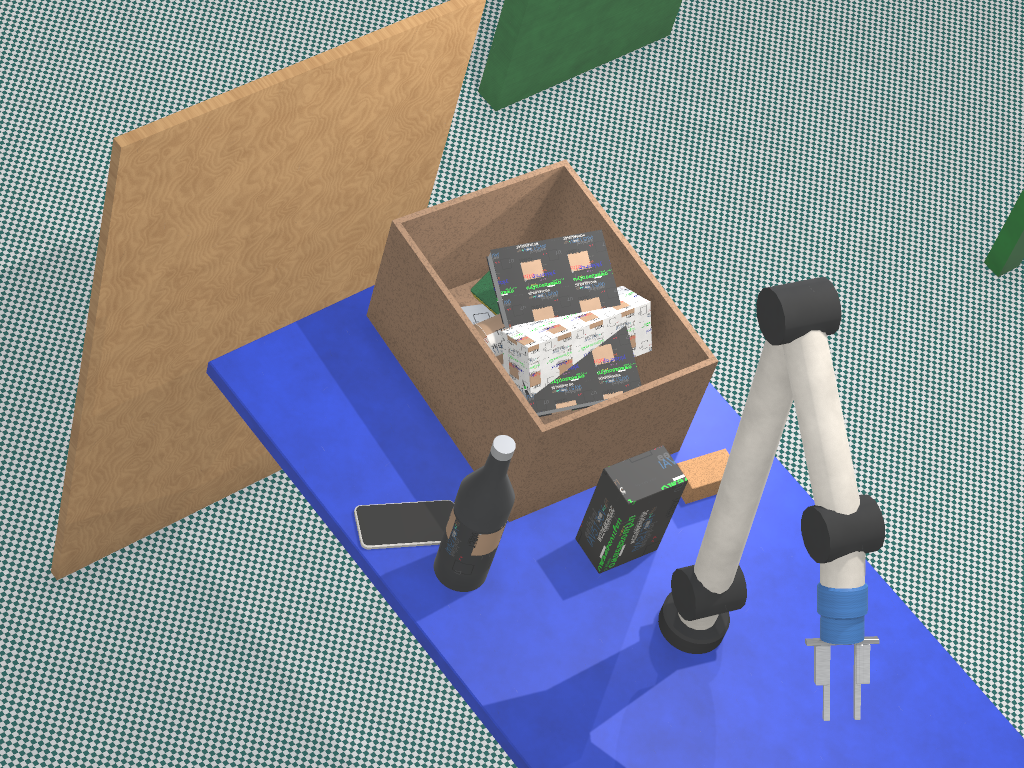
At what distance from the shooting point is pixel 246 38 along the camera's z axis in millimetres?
5719

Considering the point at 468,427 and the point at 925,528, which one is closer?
the point at 468,427

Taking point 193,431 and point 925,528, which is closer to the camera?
point 193,431

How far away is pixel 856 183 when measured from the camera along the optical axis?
5.830 m

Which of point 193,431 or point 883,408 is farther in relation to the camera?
point 883,408

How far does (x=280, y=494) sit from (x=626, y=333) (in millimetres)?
1242

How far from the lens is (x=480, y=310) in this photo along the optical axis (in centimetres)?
412.8

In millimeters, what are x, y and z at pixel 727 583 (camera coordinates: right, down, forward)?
(292, 270, 3844)

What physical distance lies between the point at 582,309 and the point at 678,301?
155.3cm

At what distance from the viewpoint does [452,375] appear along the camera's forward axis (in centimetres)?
400.2

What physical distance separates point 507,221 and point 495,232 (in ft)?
0.080

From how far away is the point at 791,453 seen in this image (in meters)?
5.372

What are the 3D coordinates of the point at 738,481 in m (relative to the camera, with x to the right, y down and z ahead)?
(0.295, 0.127, 3.693)

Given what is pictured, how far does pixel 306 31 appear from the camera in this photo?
226.97 inches

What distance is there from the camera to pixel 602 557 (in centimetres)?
395.8

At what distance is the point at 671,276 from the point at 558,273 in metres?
1.584

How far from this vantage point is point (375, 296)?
412.6cm
